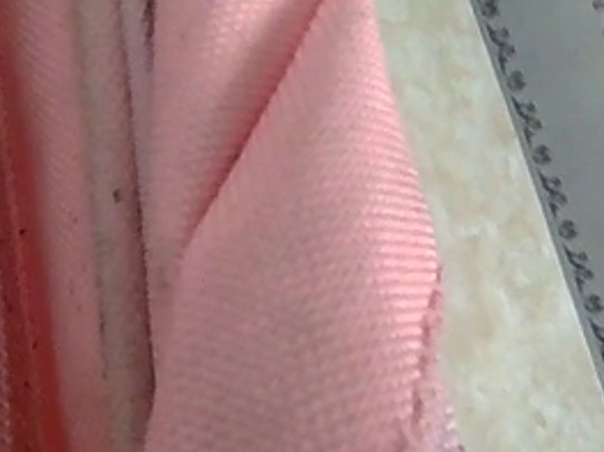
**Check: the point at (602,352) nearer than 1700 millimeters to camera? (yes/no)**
Yes

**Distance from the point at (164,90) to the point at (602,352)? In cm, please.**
Around 68.7 centimeters.

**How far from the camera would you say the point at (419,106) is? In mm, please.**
Somewhere near 578 millimeters.

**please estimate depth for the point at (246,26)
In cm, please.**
Depth: 8.0 centimeters.

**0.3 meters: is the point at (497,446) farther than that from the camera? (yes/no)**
Yes

